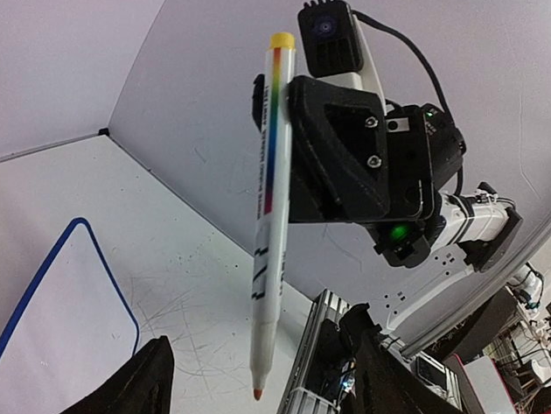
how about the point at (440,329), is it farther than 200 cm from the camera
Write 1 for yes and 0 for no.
0
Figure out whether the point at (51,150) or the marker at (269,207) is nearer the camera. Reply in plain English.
Looks like the marker at (269,207).
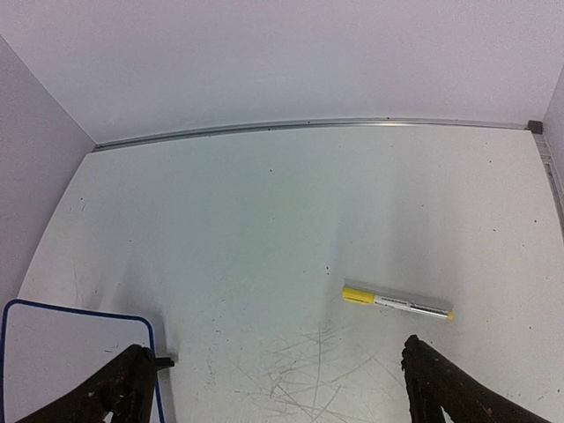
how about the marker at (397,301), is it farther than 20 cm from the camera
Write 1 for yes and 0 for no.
1
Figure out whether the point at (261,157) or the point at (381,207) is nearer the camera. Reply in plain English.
Looks like the point at (381,207).
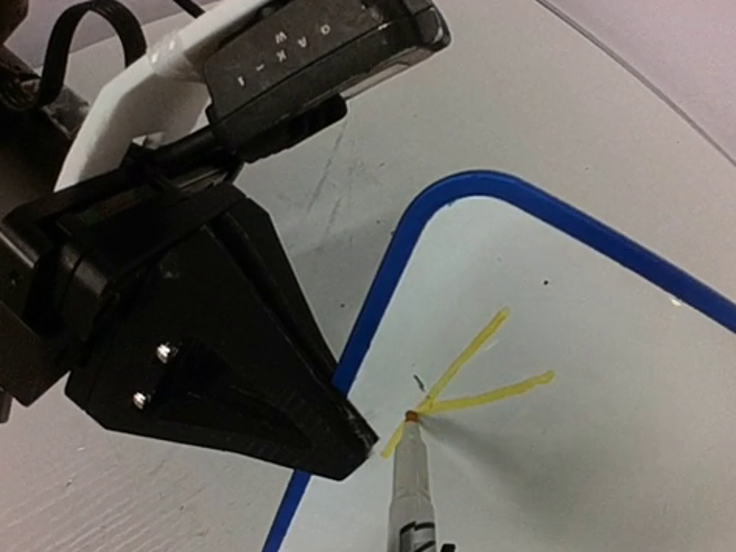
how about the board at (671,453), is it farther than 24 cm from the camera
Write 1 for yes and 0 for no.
0
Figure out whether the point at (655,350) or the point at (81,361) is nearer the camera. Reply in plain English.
Looks like the point at (655,350).
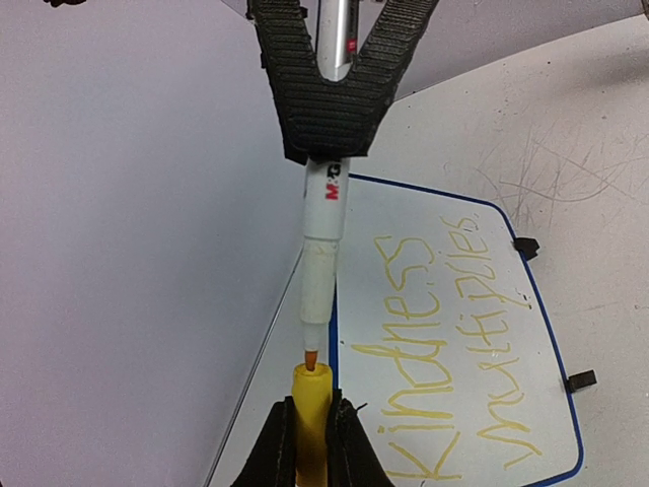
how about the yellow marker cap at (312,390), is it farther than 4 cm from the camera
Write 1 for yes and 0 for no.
1
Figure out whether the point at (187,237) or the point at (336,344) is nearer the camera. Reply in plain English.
Looks like the point at (336,344).
